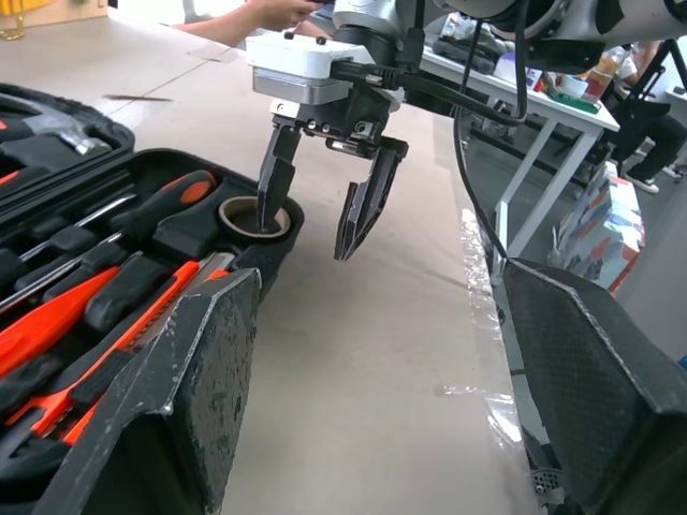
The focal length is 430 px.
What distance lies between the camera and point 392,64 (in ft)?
0.841

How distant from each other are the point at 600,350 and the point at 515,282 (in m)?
0.034

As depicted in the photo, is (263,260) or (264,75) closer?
(264,75)

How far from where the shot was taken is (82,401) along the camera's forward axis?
6.75 inches

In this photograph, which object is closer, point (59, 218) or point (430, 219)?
point (59, 218)

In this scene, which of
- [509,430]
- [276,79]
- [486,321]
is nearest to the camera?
[276,79]

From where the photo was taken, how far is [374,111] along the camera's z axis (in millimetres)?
252

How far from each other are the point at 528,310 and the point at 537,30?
0.892 ft

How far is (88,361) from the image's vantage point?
0.189 metres

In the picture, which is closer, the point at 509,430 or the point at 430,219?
the point at 509,430

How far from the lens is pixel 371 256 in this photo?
341 mm

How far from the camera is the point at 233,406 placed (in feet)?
0.258

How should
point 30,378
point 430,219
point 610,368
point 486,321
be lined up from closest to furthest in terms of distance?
point 610,368
point 30,378
point 486,321
point 430,219

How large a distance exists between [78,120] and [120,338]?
8.48 inches

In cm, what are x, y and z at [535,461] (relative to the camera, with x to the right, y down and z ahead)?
(10.7, 11.5, 23.5)

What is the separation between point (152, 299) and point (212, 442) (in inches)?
6.89

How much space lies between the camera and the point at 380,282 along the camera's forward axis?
12.51 inches

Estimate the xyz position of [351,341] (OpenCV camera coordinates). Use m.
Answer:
(0.005, 0.052, 0.263)

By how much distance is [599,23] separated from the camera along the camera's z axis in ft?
0.862

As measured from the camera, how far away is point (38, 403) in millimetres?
168

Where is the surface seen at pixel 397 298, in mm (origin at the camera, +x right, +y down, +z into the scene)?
(39, 30, 309)

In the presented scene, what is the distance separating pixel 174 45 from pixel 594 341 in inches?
26.94

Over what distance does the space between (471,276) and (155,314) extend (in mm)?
251
